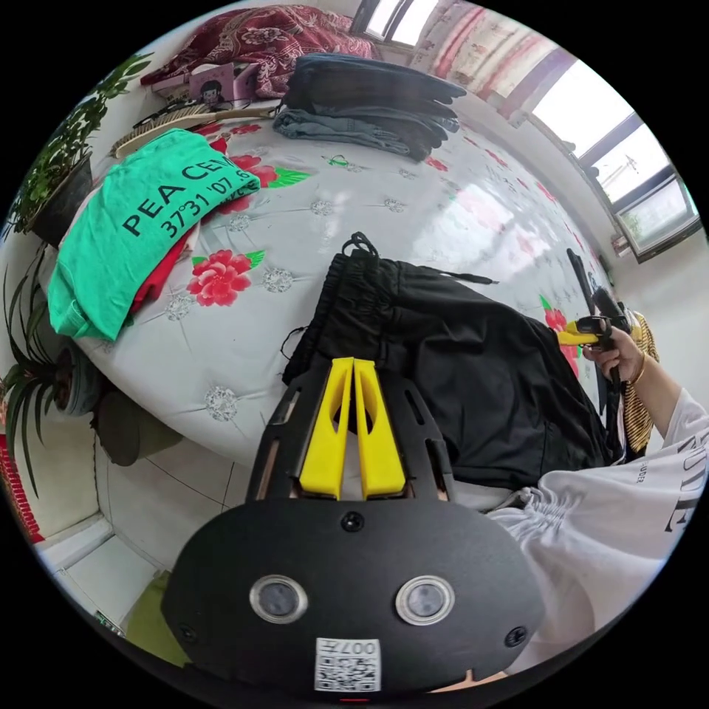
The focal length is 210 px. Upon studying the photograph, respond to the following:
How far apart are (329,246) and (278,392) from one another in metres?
0.197

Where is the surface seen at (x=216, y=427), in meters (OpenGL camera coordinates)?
(-0.145, -0.071, -0.179)

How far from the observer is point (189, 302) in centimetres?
19.2

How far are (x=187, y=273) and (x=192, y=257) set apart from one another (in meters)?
0.027

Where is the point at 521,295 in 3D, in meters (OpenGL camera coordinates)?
(0.349, 0.135, -0.341)

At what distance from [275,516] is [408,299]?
8.26 inches

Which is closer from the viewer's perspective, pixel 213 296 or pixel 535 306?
pixel 213 296

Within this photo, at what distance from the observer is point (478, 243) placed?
1.107 feet

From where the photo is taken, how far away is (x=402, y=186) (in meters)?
0.321

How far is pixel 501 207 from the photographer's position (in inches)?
16.62

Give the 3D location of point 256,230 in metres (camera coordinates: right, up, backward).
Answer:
(-0.136, 0.177, -0.233)

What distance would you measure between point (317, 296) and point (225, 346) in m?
0.117

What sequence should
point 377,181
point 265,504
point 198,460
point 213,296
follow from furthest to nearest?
point 198,460
point 377,181
point 213,296
point 265,504

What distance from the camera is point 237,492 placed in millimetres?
849

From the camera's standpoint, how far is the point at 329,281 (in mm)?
197

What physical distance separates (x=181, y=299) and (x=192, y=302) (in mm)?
19

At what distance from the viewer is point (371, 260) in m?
0.205

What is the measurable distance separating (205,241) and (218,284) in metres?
0.085

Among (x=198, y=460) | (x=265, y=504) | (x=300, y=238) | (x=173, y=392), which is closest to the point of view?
(x=265, y=504)

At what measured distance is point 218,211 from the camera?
8.82 inches

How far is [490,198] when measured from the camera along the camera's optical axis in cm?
41.9

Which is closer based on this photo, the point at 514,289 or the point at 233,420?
the point at 233,420

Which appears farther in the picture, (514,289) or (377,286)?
(514,289)
